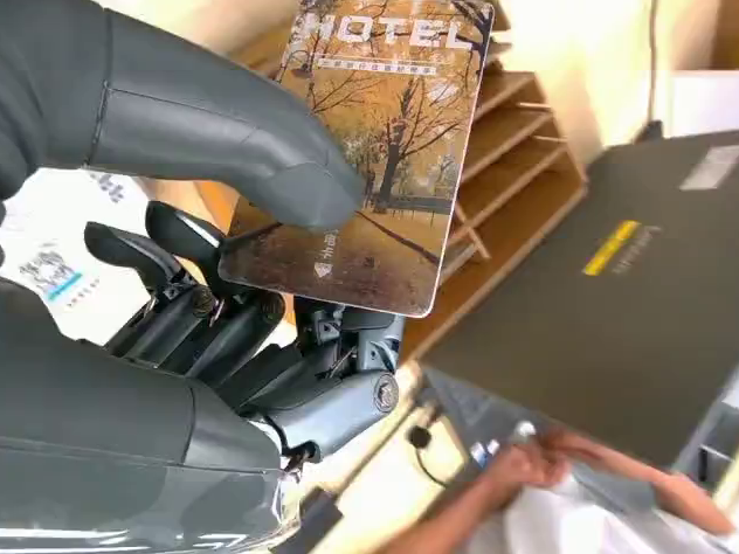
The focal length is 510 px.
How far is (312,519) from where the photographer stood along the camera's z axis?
45.7 centimetres

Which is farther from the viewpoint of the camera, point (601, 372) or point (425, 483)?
point (425, 483)

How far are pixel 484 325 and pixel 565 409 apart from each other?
13.0 centimetres

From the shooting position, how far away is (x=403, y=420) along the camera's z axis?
1.717ft

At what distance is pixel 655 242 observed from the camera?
438mm

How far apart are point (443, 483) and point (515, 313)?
258mm

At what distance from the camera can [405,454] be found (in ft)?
1.784

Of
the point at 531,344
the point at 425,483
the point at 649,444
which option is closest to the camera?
the point at 649,444

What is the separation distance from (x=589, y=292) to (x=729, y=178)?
0.163m

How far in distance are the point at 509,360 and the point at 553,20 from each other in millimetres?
317

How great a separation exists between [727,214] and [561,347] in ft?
0.577

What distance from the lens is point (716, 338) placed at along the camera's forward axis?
1.107ft

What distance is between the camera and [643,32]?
0.586m

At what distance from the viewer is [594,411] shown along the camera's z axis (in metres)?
0.343

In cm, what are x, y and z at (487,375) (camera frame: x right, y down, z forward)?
(9.7, 8.2, 42.3)

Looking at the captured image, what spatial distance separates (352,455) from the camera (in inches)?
19.34

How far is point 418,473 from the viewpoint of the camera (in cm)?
57.1

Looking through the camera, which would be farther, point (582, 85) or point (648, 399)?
point (582, 85)

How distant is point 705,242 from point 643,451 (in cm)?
19.6

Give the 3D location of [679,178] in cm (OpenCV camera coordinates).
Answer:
(29.3, -9.3, 48.5)

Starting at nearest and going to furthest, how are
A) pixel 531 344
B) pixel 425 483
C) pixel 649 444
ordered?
1. pixel 649 444
2. pixel 531 344
3. pixel 425 483

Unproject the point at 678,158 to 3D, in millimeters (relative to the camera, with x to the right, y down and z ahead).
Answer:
(306, -118, 508)
